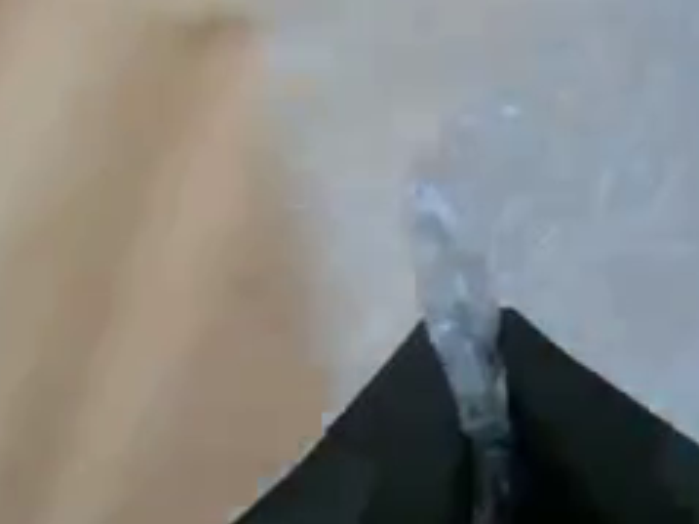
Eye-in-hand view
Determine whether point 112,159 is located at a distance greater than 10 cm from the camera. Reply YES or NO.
YES
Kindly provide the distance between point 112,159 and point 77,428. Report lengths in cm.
8 cm
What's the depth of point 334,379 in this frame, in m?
0.26 m
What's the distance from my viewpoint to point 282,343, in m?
0.26 m
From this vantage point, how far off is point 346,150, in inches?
11 in
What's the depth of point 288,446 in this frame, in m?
0.26 m
